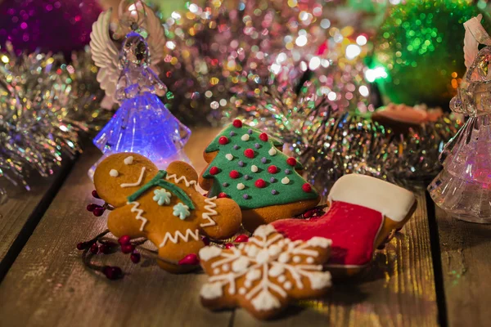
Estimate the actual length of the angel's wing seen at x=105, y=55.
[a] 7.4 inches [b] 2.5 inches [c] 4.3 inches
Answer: b
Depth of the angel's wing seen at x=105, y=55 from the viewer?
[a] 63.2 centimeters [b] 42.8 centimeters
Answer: a
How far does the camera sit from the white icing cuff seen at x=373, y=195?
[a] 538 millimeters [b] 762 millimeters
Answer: a
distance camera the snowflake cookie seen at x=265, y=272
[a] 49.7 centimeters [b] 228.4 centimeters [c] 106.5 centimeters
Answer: a
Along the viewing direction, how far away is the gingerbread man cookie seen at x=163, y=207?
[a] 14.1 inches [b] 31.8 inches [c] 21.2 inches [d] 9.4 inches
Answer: c
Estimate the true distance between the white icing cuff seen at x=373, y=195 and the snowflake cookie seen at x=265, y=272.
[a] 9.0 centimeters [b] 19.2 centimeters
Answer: a
